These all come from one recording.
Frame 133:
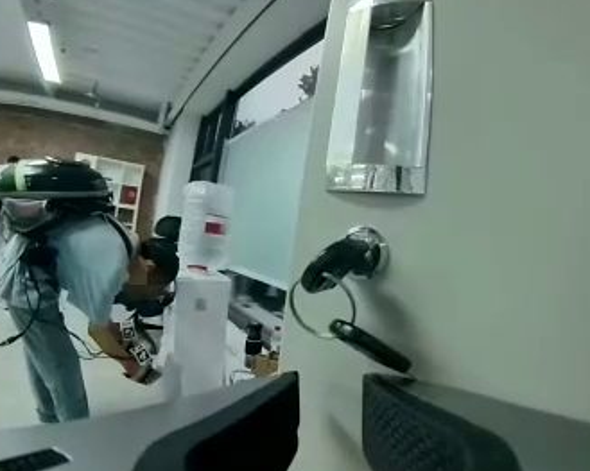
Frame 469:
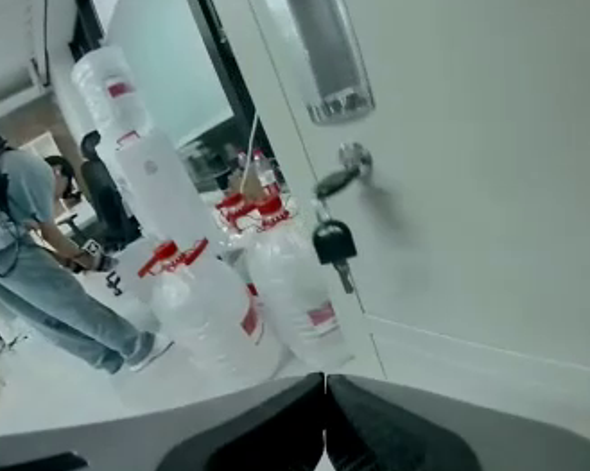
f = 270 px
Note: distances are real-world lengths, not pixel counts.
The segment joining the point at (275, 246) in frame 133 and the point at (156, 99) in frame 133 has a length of 3.6 m.
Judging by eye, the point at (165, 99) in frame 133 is 3.8 m from the camera.
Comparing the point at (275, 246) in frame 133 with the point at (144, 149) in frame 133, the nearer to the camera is the point at (275, 246) in frame 133.
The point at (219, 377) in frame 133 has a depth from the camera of 1.5 m.
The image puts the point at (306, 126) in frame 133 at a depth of 1.7 m.
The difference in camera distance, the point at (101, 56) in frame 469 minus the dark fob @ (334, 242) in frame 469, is 0.9 m.
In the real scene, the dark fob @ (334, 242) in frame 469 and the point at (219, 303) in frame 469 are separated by 0.7 m, point to point.
